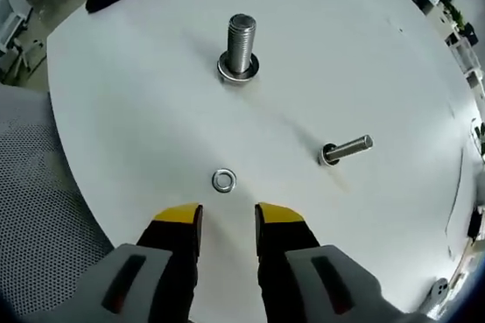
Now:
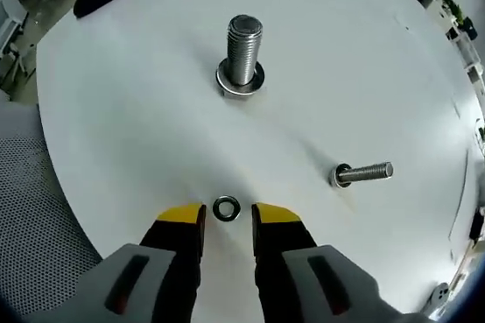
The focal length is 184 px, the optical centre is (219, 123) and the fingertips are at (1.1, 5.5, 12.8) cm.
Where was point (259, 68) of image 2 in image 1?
[254, 59]
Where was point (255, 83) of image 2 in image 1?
[250, 72]
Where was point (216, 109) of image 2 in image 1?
[216, 96]
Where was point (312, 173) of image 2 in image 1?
[302, 155]
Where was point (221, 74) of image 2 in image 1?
[221, 64]
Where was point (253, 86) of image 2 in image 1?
[249, 74]
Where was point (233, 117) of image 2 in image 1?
[230, 103]
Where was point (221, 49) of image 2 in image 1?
[223, 43]
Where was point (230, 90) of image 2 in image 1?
[229, 77]
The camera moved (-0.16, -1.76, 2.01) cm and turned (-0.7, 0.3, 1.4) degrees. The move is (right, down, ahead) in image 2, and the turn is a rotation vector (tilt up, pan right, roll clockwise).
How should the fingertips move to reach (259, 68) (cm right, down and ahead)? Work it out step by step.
Same point in image 1: (254, 59)
Lens distortion: too large to triangulate
Estimated depth ≈ 14.3 cm
Right of the camera ≈ 3.3 cm
Down from the camera ≈ -4.4 cm
From the fingertips = (right, down, depth) − fingertips = (3.3, -4.4, 14.3) − (1.1, 5.5, 12.8) = (2.2, -9.9, 1.5) cm
Between the fingers? no
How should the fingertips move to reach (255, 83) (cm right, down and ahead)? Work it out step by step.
Same point in image 1: (250, 72)
Lens distortion: too large to triangulate
Estimated depth ≈ 14.0 cm
Right of the camera = (x − centre x) × depth ÷ focal length = (255 − 219) × 14.0 ÷ 184 = 2.7 cm
Down from the camera = (y − centre y) × depth ÷ focal length = (83 − 123) × 14.0 ÷ 184 = -3.0 cm
From the fingertips = (right, down, depth) − fingertips = (2.7, -3.0, 14.0) − (1.1, 5.5, 12.8) = (1.6, -8.5, 1.2) cm
Between the fingers? no
